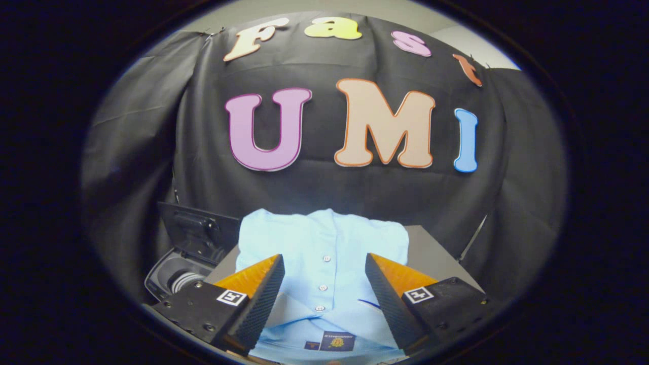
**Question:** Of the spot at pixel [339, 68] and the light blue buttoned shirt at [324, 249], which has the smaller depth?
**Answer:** The light blue buttoned shirt at [324, 249] is nearer.

